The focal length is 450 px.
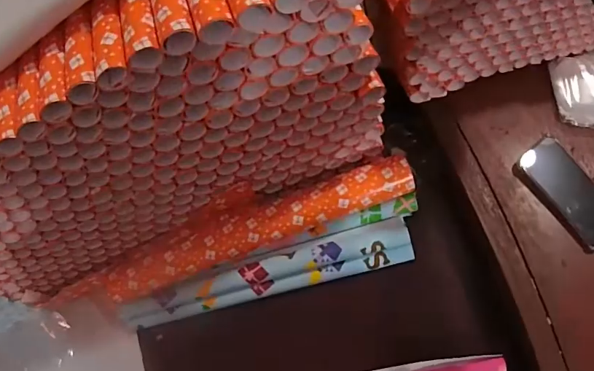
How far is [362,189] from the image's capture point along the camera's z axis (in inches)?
23.24

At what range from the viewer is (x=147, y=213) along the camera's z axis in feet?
1.854

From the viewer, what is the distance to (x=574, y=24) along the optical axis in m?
0.531

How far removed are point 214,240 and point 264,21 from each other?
0.340m

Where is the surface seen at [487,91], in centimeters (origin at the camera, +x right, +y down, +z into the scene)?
(27.4, -14.9, 61.1)

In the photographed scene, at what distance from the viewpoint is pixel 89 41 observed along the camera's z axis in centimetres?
34.2

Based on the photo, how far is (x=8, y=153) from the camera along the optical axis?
1.152ft

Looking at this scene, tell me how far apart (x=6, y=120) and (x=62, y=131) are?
56 millimetres

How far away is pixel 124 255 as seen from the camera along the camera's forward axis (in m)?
0.653

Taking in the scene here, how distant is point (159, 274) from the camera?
0.602 metres

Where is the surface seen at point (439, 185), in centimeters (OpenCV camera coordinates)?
(21.8, -0.5, 67.2)

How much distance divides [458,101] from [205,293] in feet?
1.519

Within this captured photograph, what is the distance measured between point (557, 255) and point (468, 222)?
6.74 inches

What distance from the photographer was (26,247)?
511 millimetres

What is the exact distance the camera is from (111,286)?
60.7cm

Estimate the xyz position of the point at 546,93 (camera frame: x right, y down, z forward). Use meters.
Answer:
(0.364, -0.155, 0.588)

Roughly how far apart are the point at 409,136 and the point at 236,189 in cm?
29.8
